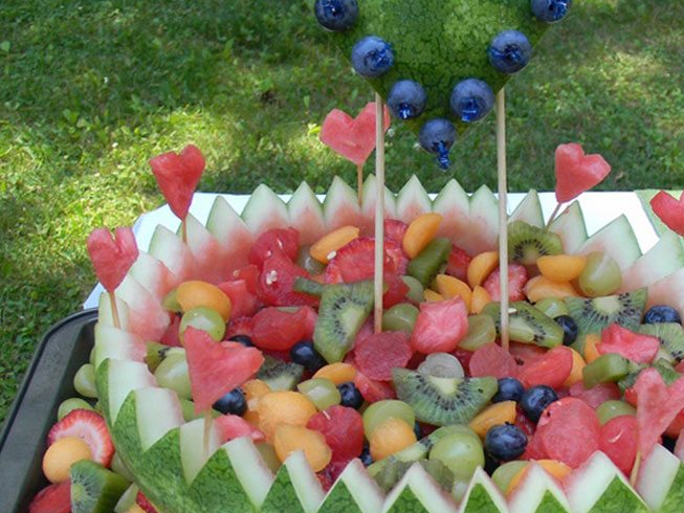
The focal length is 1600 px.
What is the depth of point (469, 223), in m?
0.862
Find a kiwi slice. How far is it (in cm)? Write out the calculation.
Pixel: (443, 396)
Endpoints: (396, 391), (489, 400)
Size in pixels = sqrt((489 - 396)**2 + (400 - 391)**2) = 93 px
True size ~ 4.3 cm
Distance from the camera = focal length * true size / size in pixels = 1600 * 4.3 / 93 = 74.0 cm
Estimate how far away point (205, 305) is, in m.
0.777
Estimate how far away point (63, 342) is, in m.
0.865
